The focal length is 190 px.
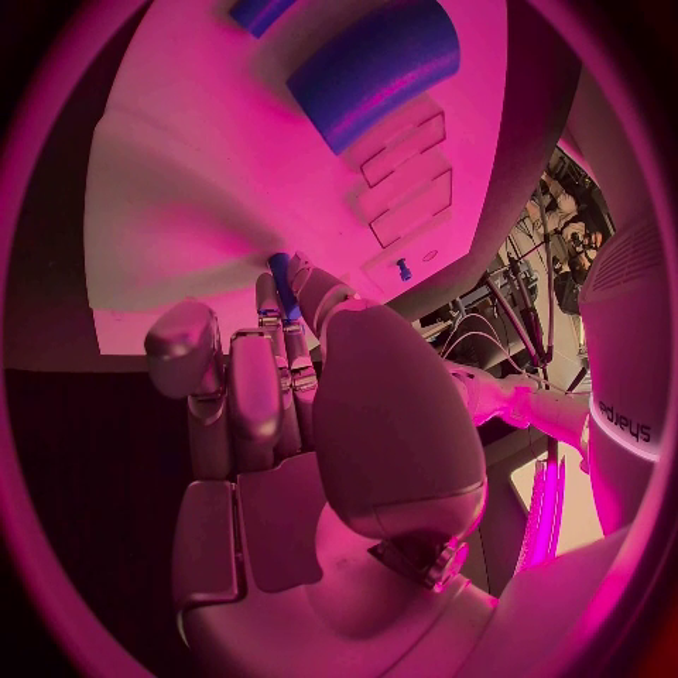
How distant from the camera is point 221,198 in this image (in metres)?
0.084

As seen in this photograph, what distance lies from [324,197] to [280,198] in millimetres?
29

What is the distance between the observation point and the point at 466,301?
1201 mm

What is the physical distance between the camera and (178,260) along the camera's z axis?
10.0cm

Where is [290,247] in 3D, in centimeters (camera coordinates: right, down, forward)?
(-3.4, -5.6, 14.1)

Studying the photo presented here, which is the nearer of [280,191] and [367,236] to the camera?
[280,191]

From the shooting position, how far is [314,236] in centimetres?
14.1

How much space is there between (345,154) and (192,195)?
0.283 ft

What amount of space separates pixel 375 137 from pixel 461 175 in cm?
10.2

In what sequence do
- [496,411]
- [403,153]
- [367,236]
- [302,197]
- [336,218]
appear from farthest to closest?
[496,411], [367,236], [336,218], [302,197], [403,153]

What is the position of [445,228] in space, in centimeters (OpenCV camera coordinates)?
(13.1, -10.2, 18.6)

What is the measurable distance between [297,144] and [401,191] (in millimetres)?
70

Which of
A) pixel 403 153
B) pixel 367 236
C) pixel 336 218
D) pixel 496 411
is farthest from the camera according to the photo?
pixel 496 411

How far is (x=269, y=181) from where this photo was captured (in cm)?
8.9

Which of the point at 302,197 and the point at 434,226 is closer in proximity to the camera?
the point at 302,197

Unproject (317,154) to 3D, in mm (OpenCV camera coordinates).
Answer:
(-9, -80, 86)

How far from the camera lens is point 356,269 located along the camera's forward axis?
20.5 centimetres

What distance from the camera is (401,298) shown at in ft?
1.226

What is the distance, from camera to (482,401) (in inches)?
13.52

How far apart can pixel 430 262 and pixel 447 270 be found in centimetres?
11.5

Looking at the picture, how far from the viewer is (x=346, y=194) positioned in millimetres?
117

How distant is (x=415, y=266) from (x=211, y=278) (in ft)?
0.806

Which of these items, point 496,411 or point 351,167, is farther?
point 496,411
